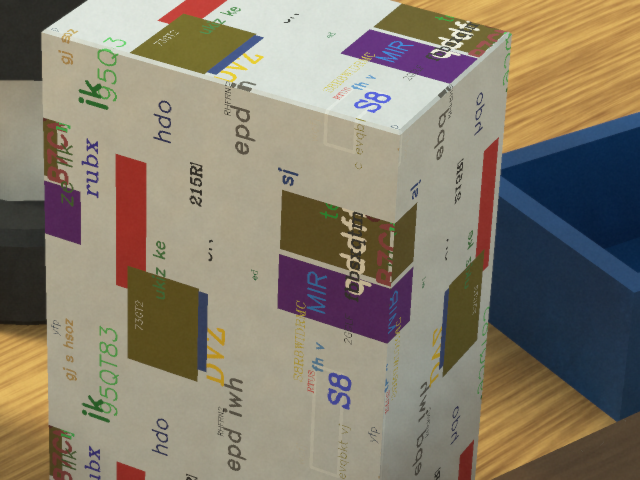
The range from the camera to pixel <107, 404> is 28.2 inches.
The range from the camera to pixel <147, 100> is 26.1 inches.
The range from the camera to pixel <343, 327> is 26.2 inches.
The range from the camera to pixel <339, 283> is 25.9 inches.
The range from the camera to pixel <515, 52> is 39.7 inches.
The range from the camera to pixel <82, 262> is 27.5 inches.
Pixel <169, 313> sits 27.2 inches from the camera.
Between pixel <343, 327> and pixel <339, 283>, the distance is 0.5 inches.
